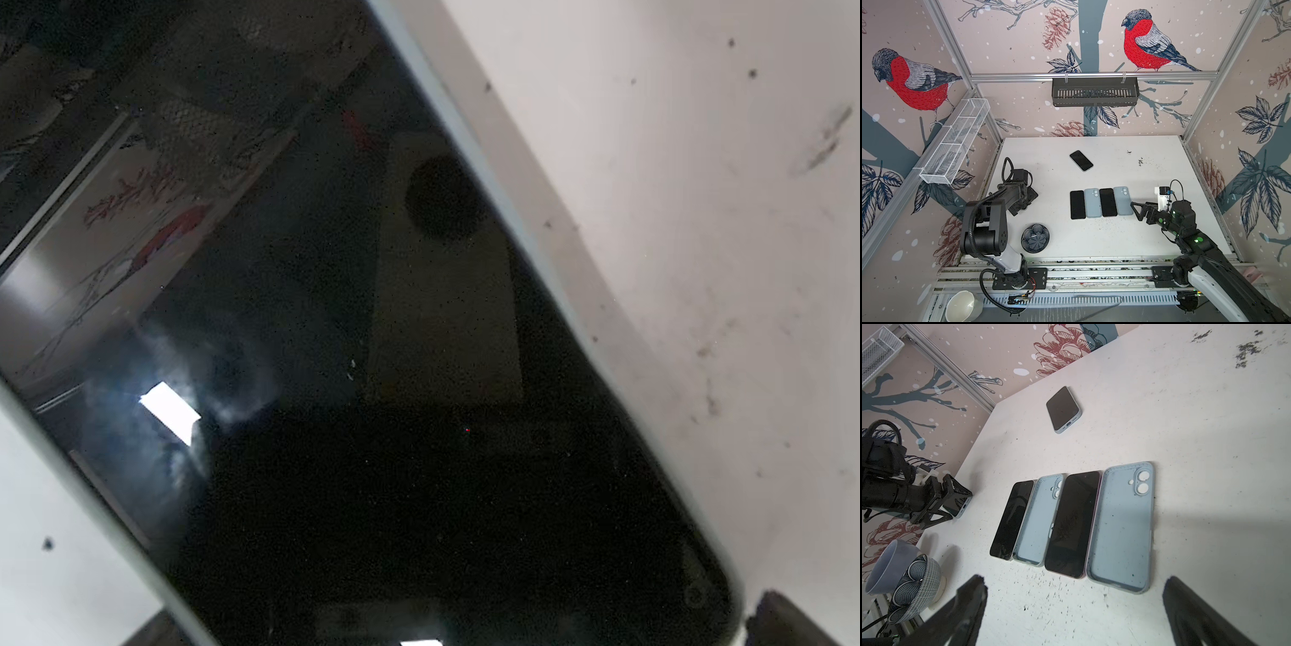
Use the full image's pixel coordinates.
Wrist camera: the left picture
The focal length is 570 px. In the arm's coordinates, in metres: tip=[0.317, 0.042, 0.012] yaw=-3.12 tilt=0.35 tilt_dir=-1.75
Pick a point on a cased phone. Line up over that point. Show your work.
Cased phone: pixel (235, 291)
Spot straight below the gripper: (468, 626)
Error right in the image: about -0.035 m
Error up in the image: about 0.052 m
Image right, in the arm's axes = (cos(yaw), sin(yaw)) = (cos(-3.12), sin(-3.12)) = (-1.000, -0.022)
Image up, in the arm's axes = (-sin(yaw), cos(yaw)) = (0.022, -1.000)
Move = error right * image right + error up * image up = -0.035 * (-1.000, -0.022) + 0.052 * (0.022, -1.000) = (0.036, -0.051) m
Target = tip + move = (0.317, 0.042) + (0.036, -0.051) = (0.353, -0.009) m
Distance to move = sqrt(0.036^2 + (-0.051)^2) = 0.062 m
Lined up to begin with (within 0.02 m)? 0.062 >= 0.02, so no
